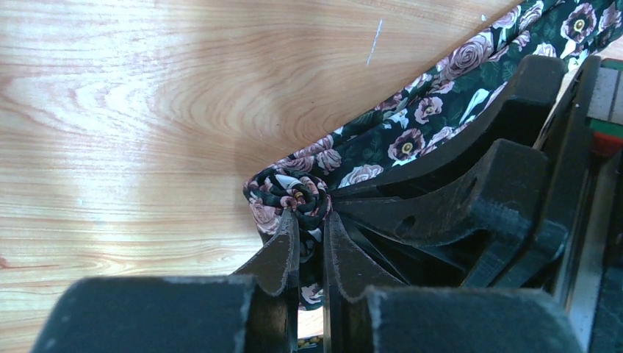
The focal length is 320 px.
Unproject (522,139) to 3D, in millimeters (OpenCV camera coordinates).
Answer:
(55, -11, 85)

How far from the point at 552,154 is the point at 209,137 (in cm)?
13.7

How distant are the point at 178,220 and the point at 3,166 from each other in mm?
74

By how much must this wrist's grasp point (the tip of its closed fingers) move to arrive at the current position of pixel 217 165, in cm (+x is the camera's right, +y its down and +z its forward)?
(-5.0, -2.4, 1.4)

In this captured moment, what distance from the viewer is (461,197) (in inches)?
3.00

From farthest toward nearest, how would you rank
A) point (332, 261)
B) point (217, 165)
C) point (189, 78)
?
1. point (217, 165)
2. point (189, 78)
3. point (332, 261)

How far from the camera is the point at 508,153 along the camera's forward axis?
68mm

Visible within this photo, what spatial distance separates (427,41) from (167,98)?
13.9cm

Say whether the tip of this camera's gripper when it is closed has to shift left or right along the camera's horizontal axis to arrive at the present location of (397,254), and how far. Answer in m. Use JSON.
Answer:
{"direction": "right", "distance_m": 0.034}

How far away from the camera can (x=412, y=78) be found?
182mm

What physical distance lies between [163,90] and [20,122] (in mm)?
56

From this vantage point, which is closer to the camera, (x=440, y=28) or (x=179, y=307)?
(x=179, y=307)

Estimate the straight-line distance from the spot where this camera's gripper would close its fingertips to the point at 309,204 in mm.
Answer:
10

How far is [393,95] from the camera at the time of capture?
0.176 m

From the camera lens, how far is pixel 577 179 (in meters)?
0.062

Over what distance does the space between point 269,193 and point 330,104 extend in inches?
2.31

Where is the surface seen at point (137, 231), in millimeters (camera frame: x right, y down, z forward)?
(-93, 27, 163)

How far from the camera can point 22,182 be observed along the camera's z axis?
0.447 feet

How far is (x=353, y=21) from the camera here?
0.514 feet

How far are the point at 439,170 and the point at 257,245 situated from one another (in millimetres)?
122

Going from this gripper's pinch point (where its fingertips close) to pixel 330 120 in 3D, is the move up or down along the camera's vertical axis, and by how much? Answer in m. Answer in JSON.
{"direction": "up", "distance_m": 0.050}

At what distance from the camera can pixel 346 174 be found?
7.18 inches

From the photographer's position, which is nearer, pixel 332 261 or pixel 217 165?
pixel 332 261

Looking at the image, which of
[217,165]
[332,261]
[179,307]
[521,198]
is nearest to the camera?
[179,307]

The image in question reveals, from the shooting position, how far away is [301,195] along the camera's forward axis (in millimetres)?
145

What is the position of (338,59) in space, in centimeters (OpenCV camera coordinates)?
(1.1, -6.1, 16.2)

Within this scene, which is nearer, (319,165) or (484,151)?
(484,151)
